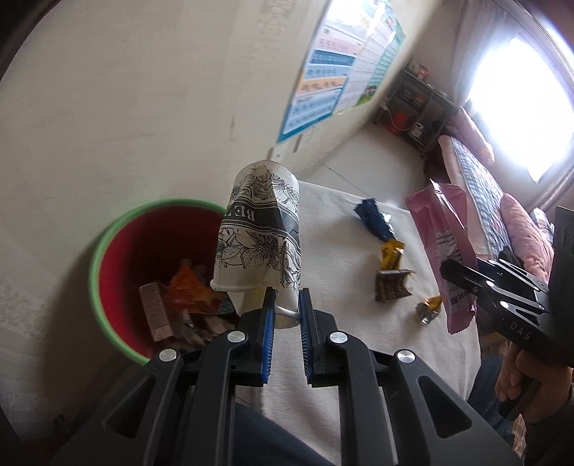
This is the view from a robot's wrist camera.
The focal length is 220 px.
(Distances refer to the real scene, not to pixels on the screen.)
| distance between point (278, 198) and point (280, 66) | 37.9 centimetres. |
| camera depth of point (227, 356) | 6.7 centimetres. |
| point (250, 159) depth value | 51.1 centimetres. |
| depth to point (278, 198) | 12.0 centimetres. |
| closest between point (387, 382) and point (280, 66) | Point (387, 382). |
